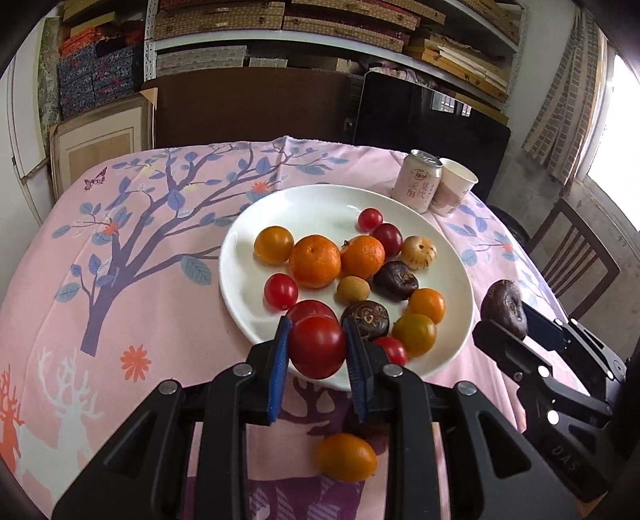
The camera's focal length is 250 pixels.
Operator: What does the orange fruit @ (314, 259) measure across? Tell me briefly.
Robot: Around 4.5 centimetres across.
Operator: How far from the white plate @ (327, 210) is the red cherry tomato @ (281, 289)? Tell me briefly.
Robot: approx 14.9 centimetres
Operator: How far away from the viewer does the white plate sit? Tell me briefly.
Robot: I'd say 30.7 centimetres.
